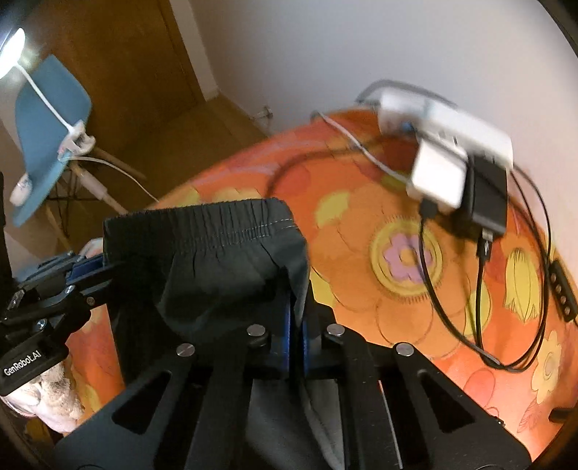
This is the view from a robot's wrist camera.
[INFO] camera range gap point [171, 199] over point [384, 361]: 0.17 m.
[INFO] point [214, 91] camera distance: 1.07 m.
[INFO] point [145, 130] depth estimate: 1.04 m.
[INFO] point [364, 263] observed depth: 0.16 m.
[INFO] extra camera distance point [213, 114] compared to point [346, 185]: 0.77 m.
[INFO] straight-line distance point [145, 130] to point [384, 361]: 1.49 m.
